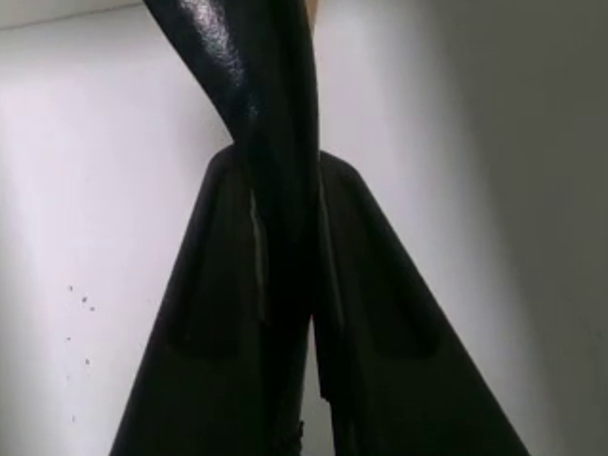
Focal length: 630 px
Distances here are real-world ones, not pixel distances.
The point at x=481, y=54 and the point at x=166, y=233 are 15.5 cm apart.
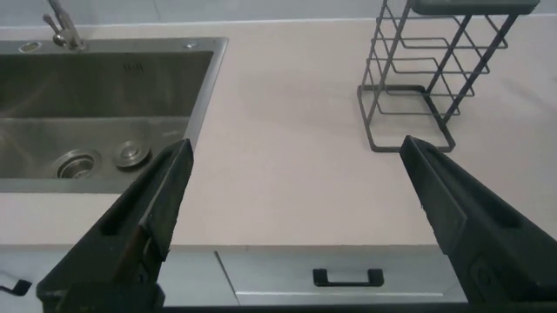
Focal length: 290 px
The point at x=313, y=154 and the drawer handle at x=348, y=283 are 20.3 cm apart.
